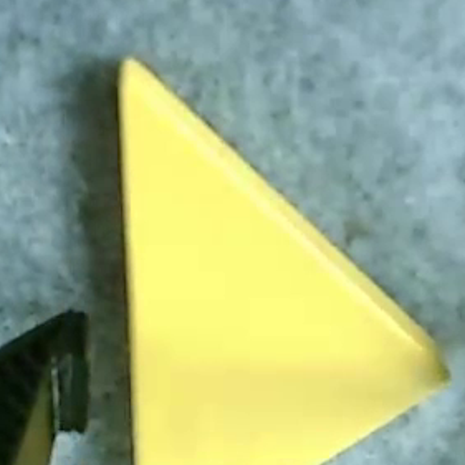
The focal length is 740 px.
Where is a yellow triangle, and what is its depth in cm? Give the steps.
Position in the image: (273, 358)
Edges: (131, 315), (394, 304)
Size in pixels = sqrt((394 - 131)^2 + (315 - 304)^2) = 263 px
Actual size ≈ 3.9 cm
Depth = focal length * actual size / size in pixels = 740 * 3.9 / 263 = 11.0 cm
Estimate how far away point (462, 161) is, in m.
0.11
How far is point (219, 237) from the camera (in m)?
0.10
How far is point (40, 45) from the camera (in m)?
0.10
